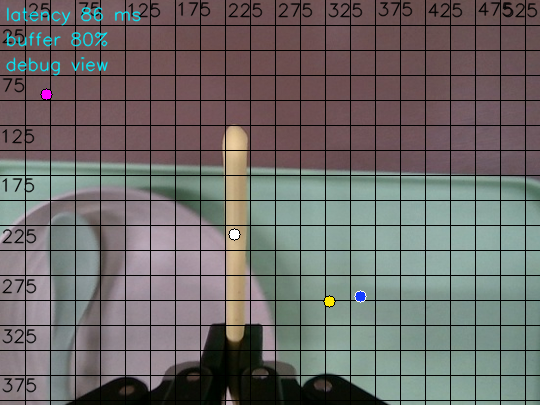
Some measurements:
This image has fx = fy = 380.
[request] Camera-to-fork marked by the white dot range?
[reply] 118 millimetres
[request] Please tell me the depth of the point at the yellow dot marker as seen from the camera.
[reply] 228 millimetres
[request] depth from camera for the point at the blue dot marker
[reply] 225 millimetres
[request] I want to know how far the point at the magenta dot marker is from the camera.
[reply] 249 millimetres
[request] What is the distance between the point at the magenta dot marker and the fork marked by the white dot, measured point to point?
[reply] 208 millimetres
